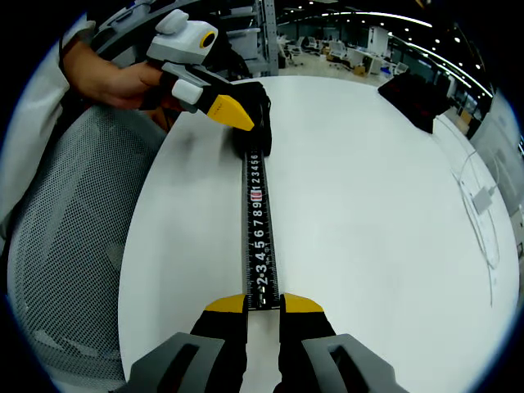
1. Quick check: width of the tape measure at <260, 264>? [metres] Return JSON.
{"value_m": 0.022}
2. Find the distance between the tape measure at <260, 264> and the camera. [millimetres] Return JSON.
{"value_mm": 122}
